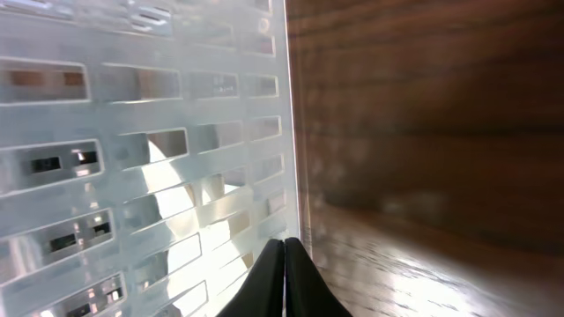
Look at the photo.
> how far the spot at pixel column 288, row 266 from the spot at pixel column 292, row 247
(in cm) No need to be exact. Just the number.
1
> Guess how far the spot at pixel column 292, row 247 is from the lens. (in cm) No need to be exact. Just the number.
8
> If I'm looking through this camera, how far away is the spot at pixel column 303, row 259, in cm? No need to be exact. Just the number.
8
